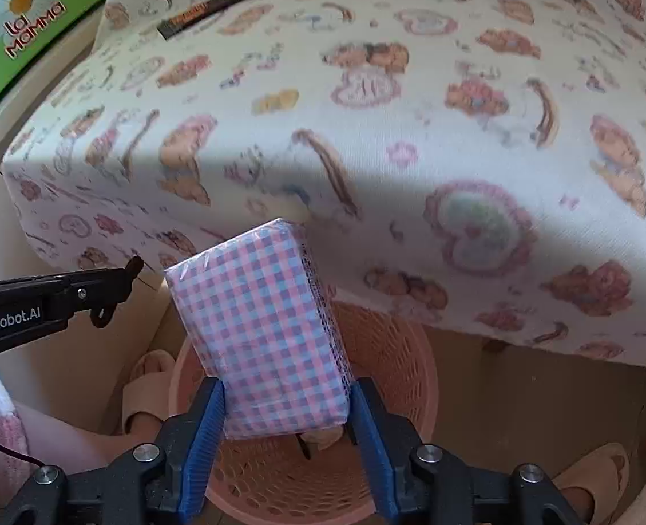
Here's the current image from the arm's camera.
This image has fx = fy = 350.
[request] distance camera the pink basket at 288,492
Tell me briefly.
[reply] Estimated at 12.1 inches.
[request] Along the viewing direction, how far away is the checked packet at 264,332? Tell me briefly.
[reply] It's roughly 4.4 inches from the lens.
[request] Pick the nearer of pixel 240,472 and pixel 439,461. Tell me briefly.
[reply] Pixel 439,461 is closer to the camera.
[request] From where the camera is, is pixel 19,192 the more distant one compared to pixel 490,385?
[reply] nope
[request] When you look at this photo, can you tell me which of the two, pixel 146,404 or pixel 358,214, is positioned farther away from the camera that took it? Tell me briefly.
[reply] That's pixel 146,404.
